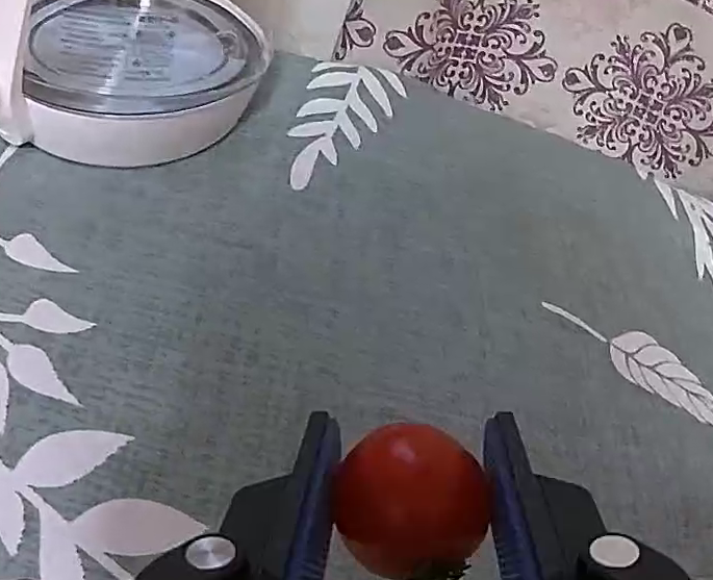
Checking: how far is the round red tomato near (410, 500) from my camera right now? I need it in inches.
4.1 in.
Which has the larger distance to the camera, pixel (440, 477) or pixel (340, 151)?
Pixel (340, 151).
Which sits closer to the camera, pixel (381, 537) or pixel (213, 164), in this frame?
Pixel (381, 537).
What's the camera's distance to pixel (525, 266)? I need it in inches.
12.2 in.
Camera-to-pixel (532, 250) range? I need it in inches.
12.7 in.
